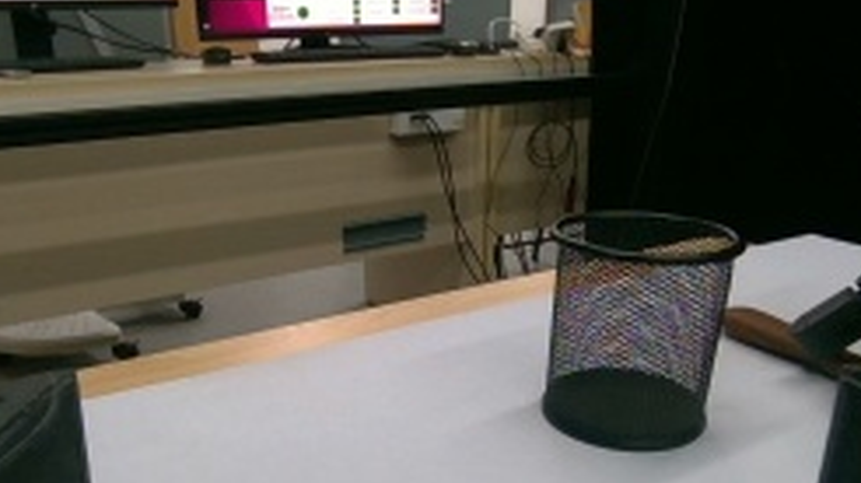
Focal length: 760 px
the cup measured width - 7.4 cm.
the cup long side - 12.5 cm.
